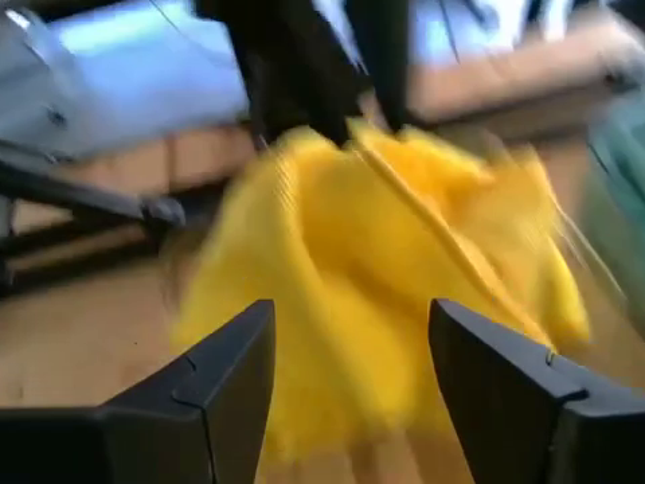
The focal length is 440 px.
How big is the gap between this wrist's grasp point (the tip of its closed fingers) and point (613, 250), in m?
0.35

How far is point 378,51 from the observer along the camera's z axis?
5.29 inches

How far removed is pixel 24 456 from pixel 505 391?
66 millimetres

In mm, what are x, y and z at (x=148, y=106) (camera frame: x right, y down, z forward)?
(-806, -626, 1998)

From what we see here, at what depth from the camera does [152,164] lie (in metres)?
0.53

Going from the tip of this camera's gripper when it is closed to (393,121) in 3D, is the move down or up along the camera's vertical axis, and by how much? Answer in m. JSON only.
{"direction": "up", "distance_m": 0.056}

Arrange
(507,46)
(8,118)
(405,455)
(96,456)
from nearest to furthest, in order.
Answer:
(96,456)
(405,455)
(507,46)
(8,118)

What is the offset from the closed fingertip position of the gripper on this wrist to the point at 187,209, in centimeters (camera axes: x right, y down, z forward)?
(-14.7, -5.2, 33.5)

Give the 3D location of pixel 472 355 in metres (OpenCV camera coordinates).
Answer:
(0.029, 0.022, 0.083)

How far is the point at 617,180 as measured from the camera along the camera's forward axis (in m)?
0.30

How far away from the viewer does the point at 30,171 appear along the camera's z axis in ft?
1.16

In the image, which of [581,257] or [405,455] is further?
[581,257]

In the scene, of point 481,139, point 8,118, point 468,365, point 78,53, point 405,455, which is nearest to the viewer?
point 468,365

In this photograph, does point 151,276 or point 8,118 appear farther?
point 8,118

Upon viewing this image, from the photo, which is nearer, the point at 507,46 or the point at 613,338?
the point at 613,338

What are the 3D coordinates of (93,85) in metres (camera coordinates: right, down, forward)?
(-1.177, -0.804, 2.206)

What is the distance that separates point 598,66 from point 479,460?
0.56 meters

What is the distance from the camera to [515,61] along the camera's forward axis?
1.747ft

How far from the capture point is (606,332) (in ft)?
1.08

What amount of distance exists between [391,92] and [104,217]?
1.072ft

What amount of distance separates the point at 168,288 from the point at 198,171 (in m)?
0.15

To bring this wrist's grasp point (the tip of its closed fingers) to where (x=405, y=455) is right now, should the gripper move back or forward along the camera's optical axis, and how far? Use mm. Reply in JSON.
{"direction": "forward", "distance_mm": 192}

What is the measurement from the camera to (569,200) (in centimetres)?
40.3

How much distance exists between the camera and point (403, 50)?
0.13 meters

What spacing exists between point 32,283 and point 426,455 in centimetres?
41.0

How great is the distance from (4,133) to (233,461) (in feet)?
8.45

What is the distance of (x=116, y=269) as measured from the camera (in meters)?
0.44
